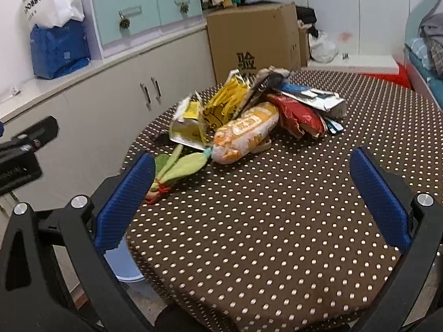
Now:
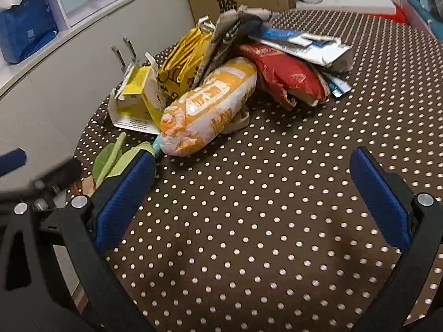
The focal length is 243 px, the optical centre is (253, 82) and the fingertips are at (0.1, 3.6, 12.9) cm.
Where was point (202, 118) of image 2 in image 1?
[242, 137]
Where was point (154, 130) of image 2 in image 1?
[199, 146]
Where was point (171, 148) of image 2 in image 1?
[220, 155]
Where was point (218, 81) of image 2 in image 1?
[253, 115]
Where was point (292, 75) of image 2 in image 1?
[302, 115]
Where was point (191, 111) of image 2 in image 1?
[236, 132]
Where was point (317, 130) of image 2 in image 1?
[317, 153]
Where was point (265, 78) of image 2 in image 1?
[285, 116]
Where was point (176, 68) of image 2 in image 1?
[220, 106]
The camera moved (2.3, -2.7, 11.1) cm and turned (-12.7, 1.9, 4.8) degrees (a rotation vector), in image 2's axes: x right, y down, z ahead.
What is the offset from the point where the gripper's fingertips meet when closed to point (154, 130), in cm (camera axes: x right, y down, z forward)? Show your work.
Same point in image 1: (199, 146)
Lens distortion: too large to triangulate
Estimated depth ≈ 24.0 cm
Right of the camera ≈ -10.6 cm
Down from the camera ≈ 5.1 cm
Offset = (right, down, depth) - fingertips = (-10.6, 5.1, 24.0) - (0.1, 3.6, 12.9) = (-10.7, 1.5, 11.1) cm
Is that point where the fingertips would close? no
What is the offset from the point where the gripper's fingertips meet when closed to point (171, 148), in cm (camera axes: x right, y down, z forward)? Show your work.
Same point in image 1: (220, 155)
Lens distortion: too large to triangulate
Estimated depth ≈ 18.6 cm
Right of the camera ≈ -6.7 cm
Down from the camera ≈ 5.4 cm
Offset = (right, down, depth) - fingertips = (-6.7, 5.4, 18.6) - (0.1, 3.6, 12.9) = (-6.8, 1.8, 5.7) cm
Is that point where the fingertips would close? no
